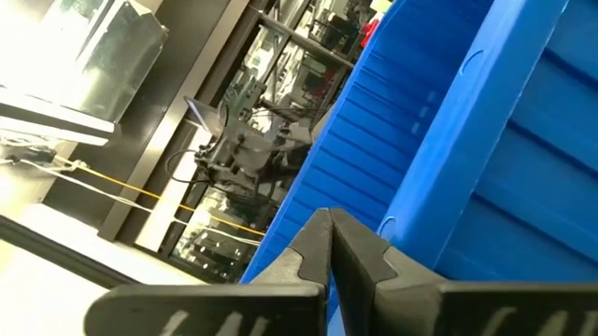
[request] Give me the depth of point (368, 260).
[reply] 0.067 metres
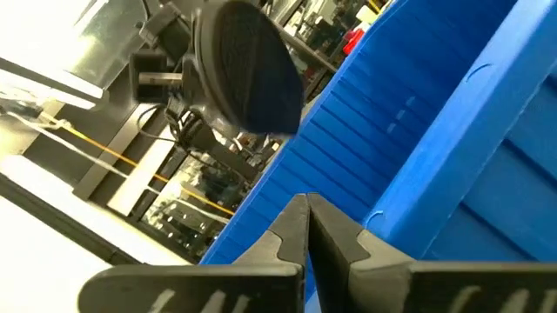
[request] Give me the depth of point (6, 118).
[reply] 2.939 metres
